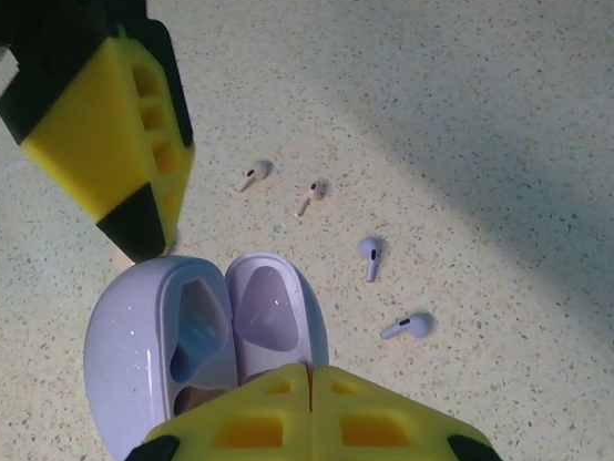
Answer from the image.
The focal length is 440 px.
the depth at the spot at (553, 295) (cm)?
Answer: 29.0
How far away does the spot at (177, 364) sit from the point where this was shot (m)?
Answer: 0.085
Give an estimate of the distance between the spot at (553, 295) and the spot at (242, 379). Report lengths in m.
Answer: 0.264
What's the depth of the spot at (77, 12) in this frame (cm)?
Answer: 11.4
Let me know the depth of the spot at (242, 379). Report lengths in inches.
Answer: 3.8
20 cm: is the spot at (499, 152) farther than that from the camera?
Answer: Yes
